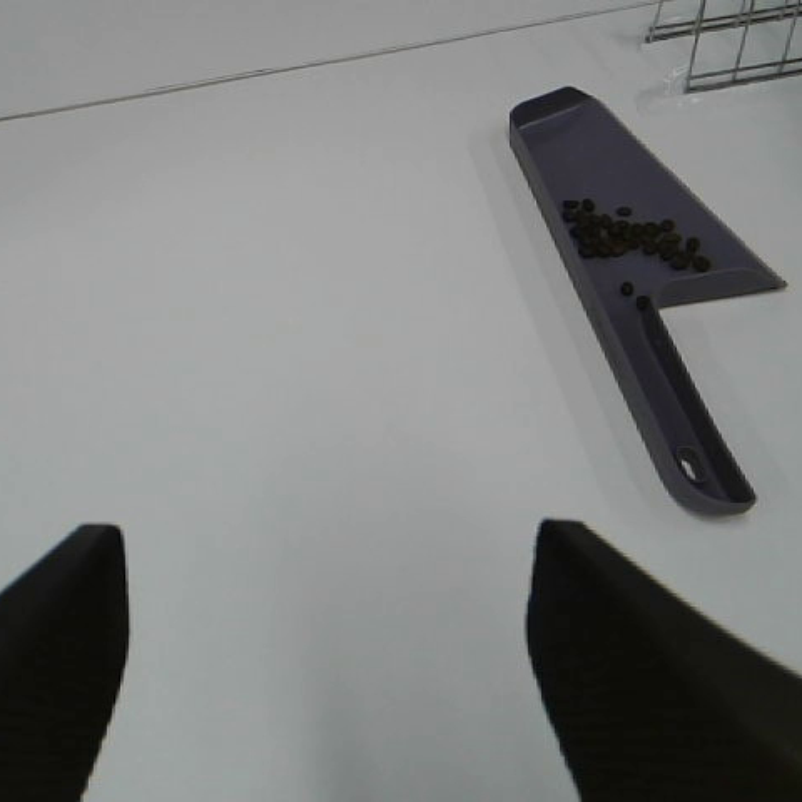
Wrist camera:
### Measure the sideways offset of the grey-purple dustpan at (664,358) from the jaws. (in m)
It's 0.187 m right.

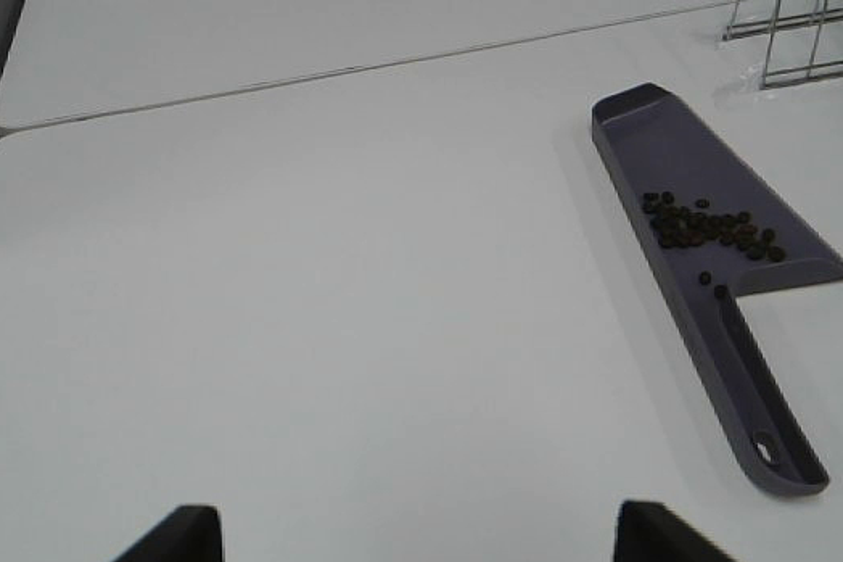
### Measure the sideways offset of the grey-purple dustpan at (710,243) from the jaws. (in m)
It's 0.193 m right.

